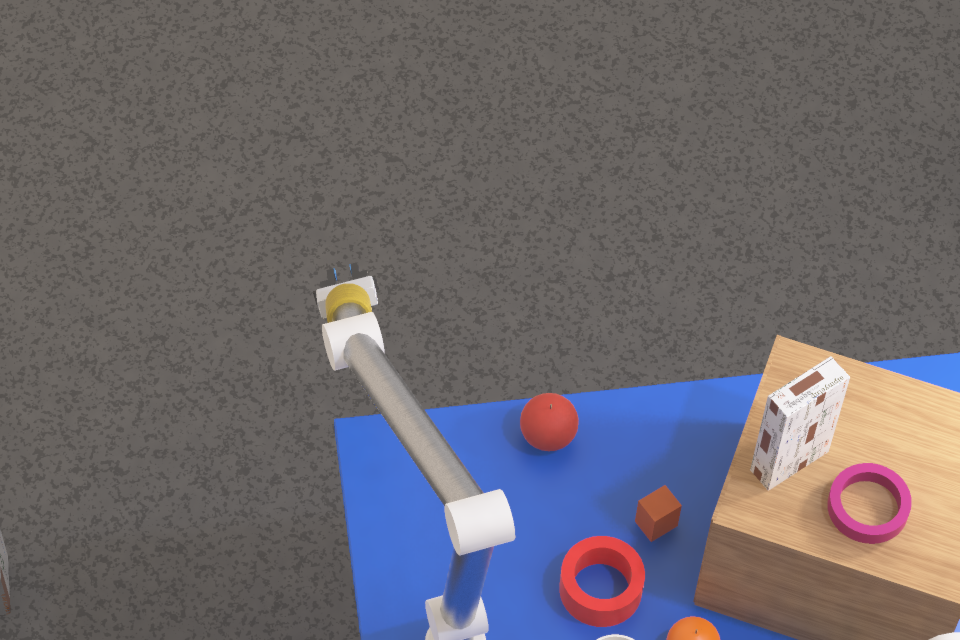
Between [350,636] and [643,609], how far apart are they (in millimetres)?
957

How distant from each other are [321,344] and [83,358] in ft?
1.375

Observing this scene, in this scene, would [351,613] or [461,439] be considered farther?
[351,613]

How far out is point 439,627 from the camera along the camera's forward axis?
3.248 m

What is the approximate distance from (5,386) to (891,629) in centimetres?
183.8

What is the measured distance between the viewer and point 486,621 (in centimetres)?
326.3

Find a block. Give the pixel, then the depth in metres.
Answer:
[658, 513], 3.426 metres

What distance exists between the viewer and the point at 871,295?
464.7 centimetres

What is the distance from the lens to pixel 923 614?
3225mm

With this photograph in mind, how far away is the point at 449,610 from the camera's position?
10.491 ft

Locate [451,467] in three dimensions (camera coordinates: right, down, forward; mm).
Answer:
(-33, 172, 2994)

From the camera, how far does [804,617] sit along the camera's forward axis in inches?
131.56

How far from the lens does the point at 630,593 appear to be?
11.069ft

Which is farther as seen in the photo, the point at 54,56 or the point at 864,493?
the point at 54,56

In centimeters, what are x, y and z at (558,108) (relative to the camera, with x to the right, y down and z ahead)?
(14.8, -39.9, 485.3)

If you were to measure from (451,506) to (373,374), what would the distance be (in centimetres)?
30.9

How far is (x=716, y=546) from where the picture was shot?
327.0 centimetres

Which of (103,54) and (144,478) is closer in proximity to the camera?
(144,478)
